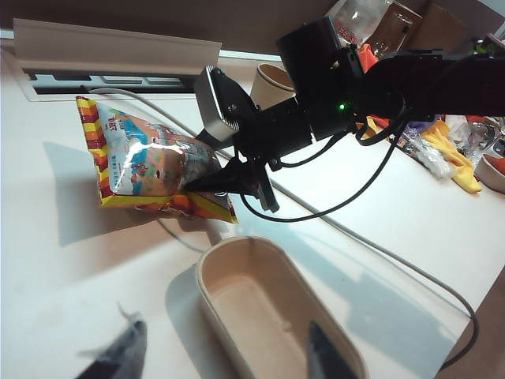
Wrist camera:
Q1. how far left or right do the fingers have to go to be in line with the bag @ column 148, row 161
Don't use digits.
A1. Four inches to the left

Q2. Camera-to-bag range? Don't use digits.
A2. Thirteen inches

